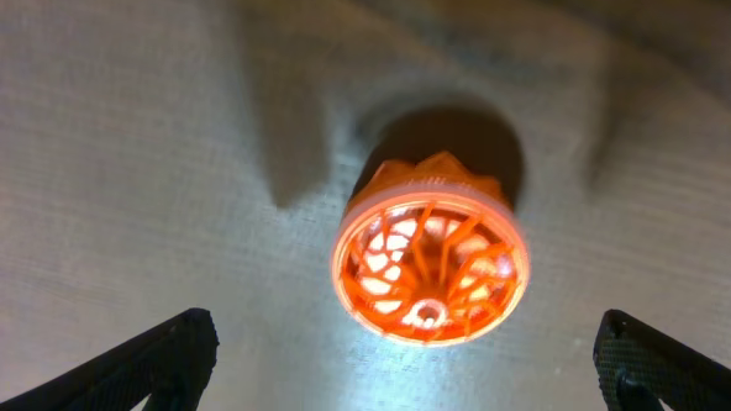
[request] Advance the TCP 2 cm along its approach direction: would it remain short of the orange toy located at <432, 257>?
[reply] no
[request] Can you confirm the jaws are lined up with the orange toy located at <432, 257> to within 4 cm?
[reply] yes
